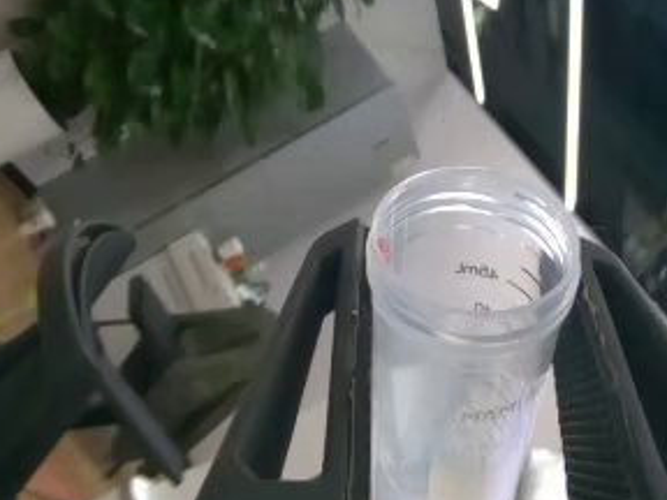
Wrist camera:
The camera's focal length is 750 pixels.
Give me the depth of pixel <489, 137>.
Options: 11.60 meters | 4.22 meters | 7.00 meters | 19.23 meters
4.22 meters
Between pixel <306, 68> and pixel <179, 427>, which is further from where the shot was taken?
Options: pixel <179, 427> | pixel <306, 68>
pixel <306, 68>
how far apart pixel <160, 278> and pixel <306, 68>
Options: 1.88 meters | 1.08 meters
1.08 meters
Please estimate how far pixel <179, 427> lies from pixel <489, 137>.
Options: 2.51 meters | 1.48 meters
2.51 meters
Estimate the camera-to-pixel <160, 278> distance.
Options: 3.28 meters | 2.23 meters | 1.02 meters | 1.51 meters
3.28 meters
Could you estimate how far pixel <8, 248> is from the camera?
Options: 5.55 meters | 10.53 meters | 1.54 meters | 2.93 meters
2.93 meters
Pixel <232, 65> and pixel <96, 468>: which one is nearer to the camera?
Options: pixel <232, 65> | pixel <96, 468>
pixel <96, 468>
